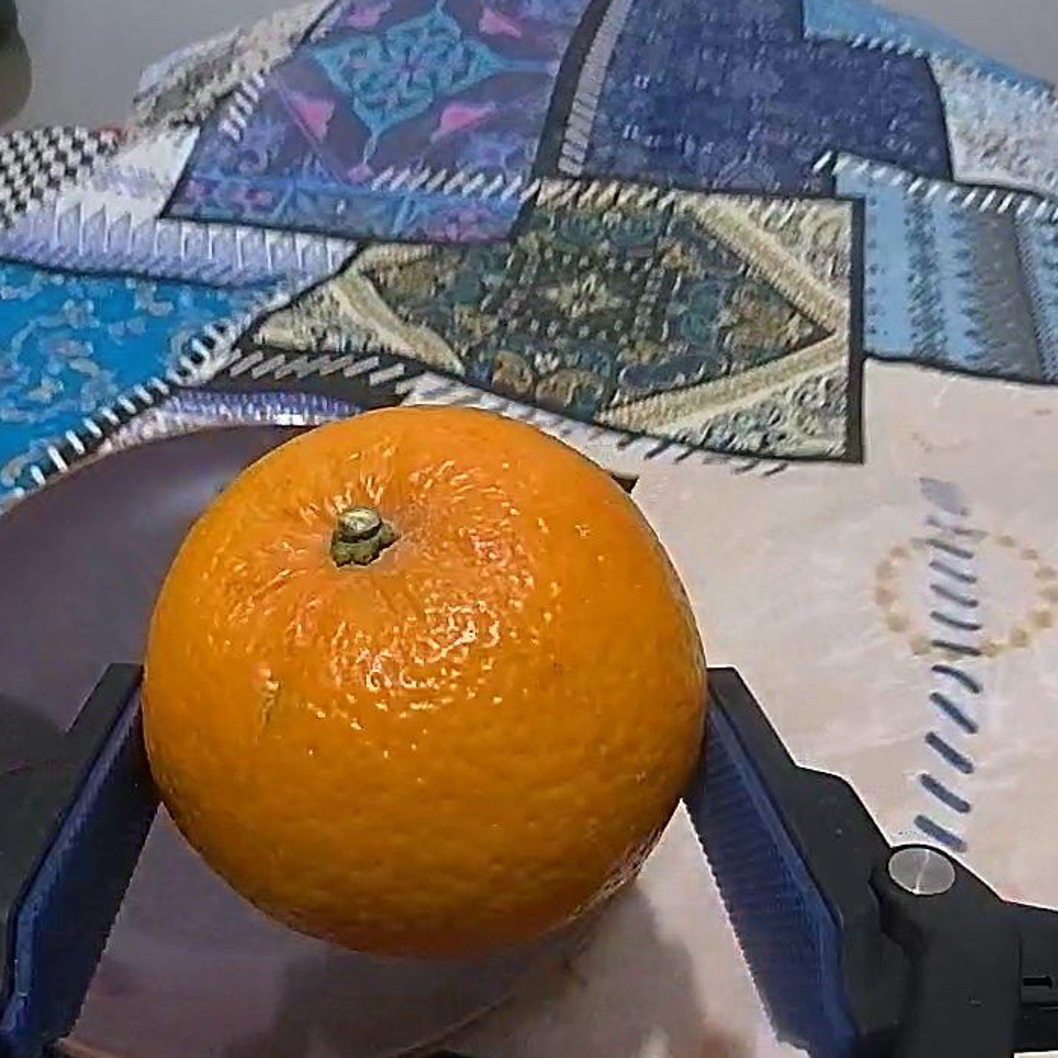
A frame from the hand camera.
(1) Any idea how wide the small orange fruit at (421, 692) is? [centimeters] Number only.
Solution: 6.2
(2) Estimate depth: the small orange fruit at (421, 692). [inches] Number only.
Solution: 3.4
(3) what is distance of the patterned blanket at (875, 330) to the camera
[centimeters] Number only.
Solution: 36.3
